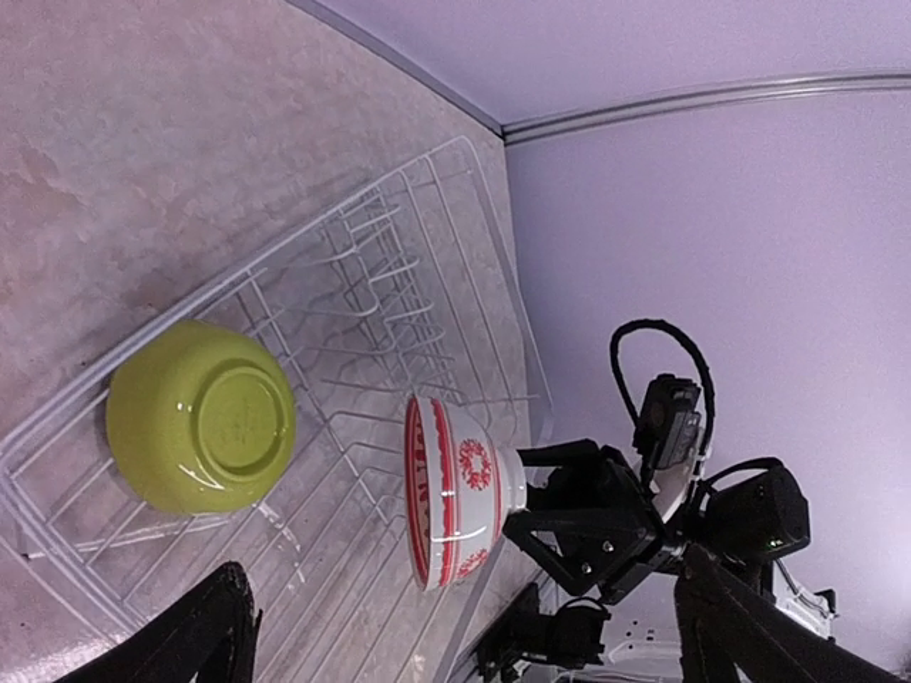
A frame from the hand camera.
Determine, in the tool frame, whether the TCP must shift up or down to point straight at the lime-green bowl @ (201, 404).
down
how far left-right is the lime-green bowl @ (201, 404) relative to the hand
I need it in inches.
left by 4.7in
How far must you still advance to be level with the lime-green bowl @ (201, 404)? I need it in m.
about 0.116m
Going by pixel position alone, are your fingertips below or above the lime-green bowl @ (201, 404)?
below
